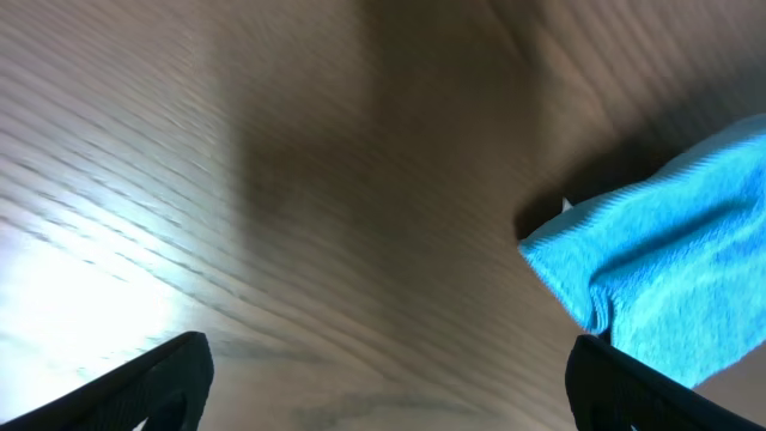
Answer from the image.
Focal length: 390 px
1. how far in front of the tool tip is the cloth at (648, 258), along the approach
140 millimetres along the approach axis.
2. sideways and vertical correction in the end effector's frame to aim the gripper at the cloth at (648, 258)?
You'd move 168 millimetres right and 61 millimetres down.
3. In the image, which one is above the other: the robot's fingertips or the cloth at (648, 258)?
In the image, the cloth at (648, 258) is above the robot's fingertips.
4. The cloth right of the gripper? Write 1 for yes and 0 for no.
1
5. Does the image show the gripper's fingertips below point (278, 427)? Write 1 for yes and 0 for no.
0.
